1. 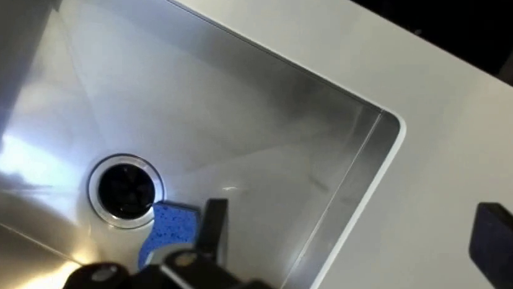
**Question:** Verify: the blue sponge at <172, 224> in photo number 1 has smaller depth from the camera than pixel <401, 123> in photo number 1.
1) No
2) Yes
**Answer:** 1

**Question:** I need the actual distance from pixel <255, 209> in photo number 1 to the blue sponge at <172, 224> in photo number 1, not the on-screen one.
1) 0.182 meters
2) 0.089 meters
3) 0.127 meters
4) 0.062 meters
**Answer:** 3

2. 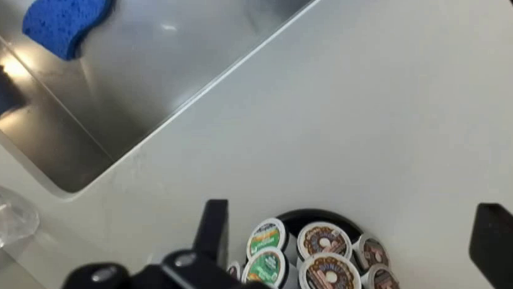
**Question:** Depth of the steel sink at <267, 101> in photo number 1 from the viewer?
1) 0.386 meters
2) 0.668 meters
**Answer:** 2

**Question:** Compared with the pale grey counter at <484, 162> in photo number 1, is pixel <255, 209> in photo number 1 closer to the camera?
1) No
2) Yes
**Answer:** 1

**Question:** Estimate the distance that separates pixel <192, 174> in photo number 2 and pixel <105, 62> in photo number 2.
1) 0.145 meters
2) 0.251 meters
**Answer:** 2

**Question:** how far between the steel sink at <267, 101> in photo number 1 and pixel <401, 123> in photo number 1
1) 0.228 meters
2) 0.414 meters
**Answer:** 1

